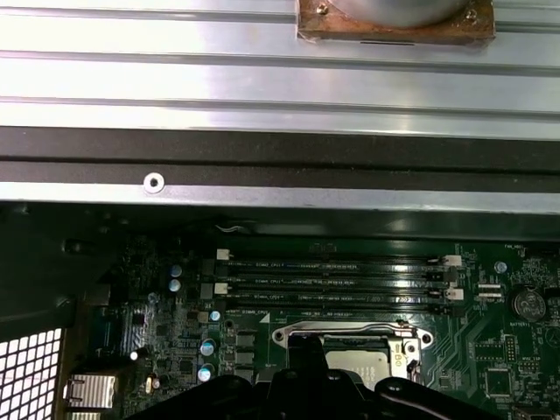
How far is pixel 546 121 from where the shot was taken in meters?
0.27

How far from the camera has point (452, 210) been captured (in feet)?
0.28

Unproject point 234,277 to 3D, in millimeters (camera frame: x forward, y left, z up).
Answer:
(224, 28, -41)

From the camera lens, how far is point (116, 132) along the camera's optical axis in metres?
0.09

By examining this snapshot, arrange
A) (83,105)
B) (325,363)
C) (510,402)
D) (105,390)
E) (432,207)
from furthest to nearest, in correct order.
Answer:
(83,105), (510,402), (105,390), (325,363), (432,207)

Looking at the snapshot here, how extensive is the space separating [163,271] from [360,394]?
0.523 feet

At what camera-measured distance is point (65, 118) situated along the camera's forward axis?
0.892 ft

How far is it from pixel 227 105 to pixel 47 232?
0.18 metres

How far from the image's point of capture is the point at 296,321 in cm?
22.1

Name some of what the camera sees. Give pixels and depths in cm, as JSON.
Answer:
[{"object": "cpu cover", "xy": [351, 334], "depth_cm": 21.9}]

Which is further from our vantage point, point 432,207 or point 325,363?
point 325,363

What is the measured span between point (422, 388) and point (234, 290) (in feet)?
0.45

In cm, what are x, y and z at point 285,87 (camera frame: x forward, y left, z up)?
(27.6, -0.5, 10.2)

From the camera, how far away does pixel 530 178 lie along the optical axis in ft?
0.28

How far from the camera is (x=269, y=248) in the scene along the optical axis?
0.23m

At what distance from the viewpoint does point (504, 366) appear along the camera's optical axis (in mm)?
219

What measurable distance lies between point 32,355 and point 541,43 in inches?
16.27

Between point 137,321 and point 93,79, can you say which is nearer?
point 137,321
